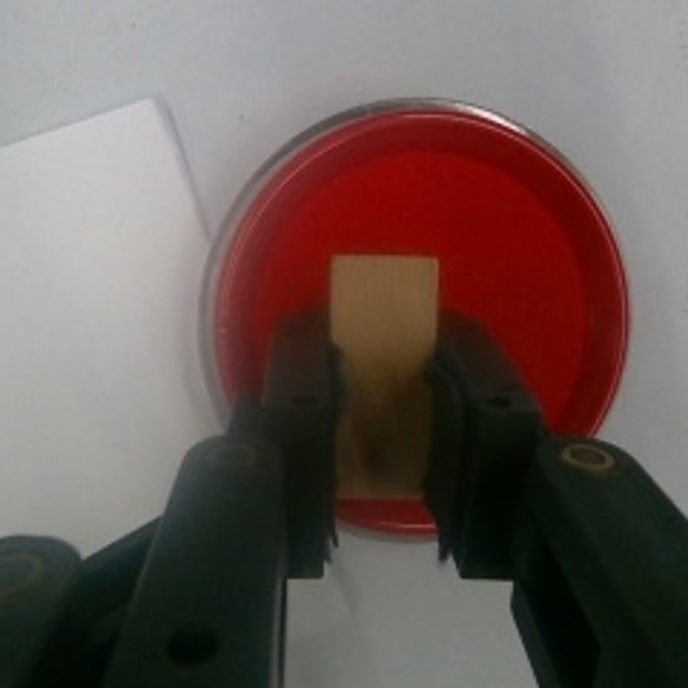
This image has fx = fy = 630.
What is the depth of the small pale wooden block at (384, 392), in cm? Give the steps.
Real span ~ 3.6 cm
Edge pixels: (384, 256), (384, 497)
Span in pixels = 497 - 256 = 241 px
Depth = focal length * real span / span in pixels = 630 * 3.6 / 241 = 9.4 cm
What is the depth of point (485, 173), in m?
0.111
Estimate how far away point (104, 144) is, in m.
0.115
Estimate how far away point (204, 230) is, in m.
0.118
